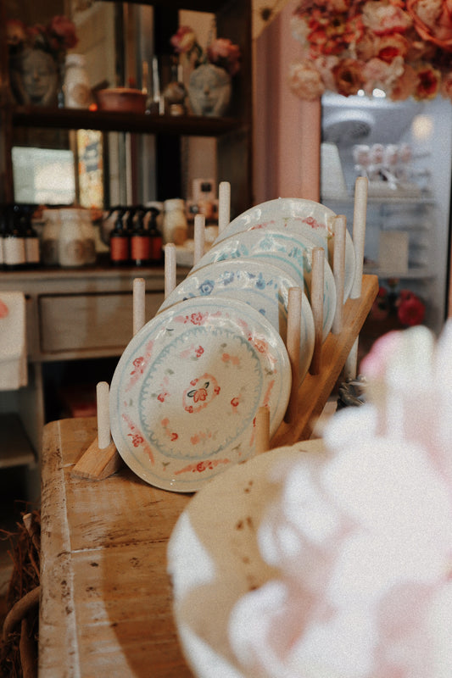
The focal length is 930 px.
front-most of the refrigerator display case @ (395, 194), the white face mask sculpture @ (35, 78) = The white face mask sculpture.
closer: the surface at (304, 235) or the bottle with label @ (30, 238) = The surface at (304, 235).
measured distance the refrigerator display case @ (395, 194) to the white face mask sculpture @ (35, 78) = 1.40 metres.
